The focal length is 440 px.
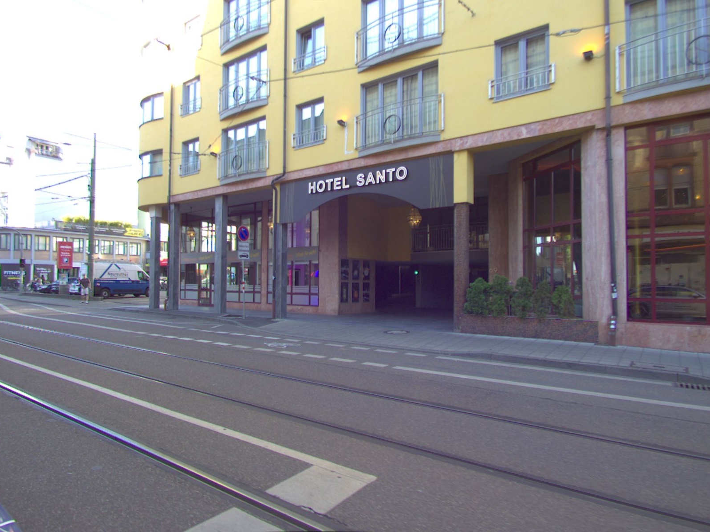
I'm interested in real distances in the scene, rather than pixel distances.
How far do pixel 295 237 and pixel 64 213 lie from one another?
47024mm

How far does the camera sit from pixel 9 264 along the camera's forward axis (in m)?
43.2

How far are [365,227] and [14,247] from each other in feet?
141

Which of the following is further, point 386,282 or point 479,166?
point 386,282

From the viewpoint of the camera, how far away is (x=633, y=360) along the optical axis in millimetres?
8852

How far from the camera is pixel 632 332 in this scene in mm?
10160

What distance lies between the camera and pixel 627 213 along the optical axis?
1037cm

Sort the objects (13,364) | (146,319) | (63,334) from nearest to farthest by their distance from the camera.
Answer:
(13,364), (63,334), (146,319)

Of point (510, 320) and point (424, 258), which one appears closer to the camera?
point (510, 320)

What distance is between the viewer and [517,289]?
1166 centimetres

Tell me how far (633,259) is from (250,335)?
10.1 metres

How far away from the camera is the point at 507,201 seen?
50.5 feet

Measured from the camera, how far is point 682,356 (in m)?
9.42

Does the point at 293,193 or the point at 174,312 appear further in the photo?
the point at 174,312

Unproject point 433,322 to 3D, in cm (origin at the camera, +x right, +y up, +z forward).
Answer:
(289, -202, 1672)

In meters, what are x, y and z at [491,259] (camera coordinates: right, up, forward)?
(5.54, 0.28, 18.65)

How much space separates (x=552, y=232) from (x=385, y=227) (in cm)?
849

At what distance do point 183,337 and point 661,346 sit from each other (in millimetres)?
11620

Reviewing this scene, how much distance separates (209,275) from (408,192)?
1350 centimetres

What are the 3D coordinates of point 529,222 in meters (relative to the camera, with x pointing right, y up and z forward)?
(5.16, 1.26, 13.61)

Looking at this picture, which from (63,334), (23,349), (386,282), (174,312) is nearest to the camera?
(23,349)

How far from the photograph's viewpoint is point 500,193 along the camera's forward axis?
15531 millimetres

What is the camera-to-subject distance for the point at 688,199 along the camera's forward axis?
1821cm
